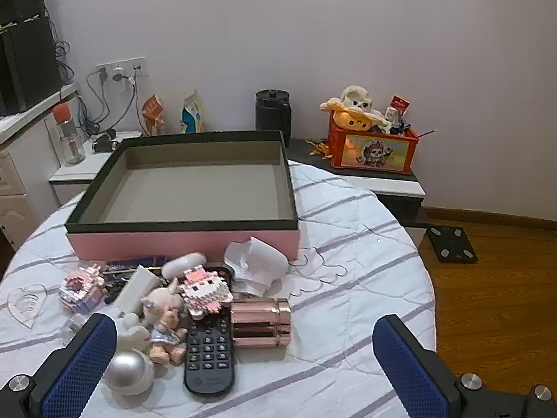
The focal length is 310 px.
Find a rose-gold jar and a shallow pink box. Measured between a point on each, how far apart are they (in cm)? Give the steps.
Rose-gold jar: at (260, 321), depth ~ 25.6 cm
Shallow pink box: at (172, 193), depth ~ 46.2 cm
Offset in the image plane ~ 18.3 cm
Depth offset = 46.2 - 25.6 = 20.6 cm
Total distance = sqrt(offset in the image plane**2 + depth offset**2) = sqrt(18.3**2 + 20.6**2) = 27.6 cm
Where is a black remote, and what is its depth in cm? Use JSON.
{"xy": [210, 351], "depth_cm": 26.3}
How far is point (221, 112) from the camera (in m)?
1.246
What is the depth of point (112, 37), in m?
1.036
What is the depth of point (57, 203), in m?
1.153
